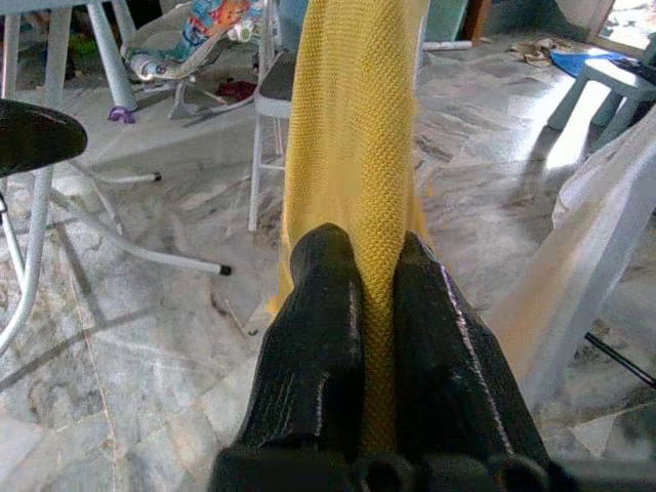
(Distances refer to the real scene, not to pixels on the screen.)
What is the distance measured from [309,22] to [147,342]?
93.4 centimetres

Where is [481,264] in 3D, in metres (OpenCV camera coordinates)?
(0.422, 0.061, 1.141)

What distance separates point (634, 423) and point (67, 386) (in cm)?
118.0

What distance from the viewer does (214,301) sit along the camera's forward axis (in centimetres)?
100.2

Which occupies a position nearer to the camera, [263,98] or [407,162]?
[407,162]

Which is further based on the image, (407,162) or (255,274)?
(255,274)

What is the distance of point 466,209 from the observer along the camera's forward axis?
4.303 ft

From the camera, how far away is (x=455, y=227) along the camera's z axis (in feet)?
4.082

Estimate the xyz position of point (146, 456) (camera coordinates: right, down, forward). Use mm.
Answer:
(-336, 394, 762)

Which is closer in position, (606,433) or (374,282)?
(374,282)

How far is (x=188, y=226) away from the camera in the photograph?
3.900 feet

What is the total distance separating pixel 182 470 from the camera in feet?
2.465

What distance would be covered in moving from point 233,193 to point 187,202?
142mm

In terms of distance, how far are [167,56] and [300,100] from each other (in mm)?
1732

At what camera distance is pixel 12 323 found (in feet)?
2.655

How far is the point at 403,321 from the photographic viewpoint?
0.065m

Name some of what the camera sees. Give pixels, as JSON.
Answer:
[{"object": "yellow cloth", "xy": [353, 154]}]

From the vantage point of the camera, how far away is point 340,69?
0.091 meters
